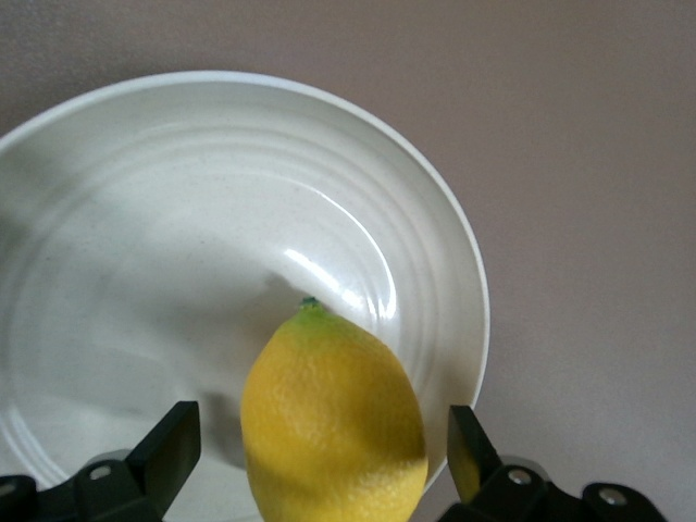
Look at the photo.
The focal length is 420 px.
- distance, fingertips to the lemon: 4.8 cm
- required gripper move to reach the cream plate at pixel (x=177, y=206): Left 4.8 cm; up 8.4 cm; back 1.6 cm
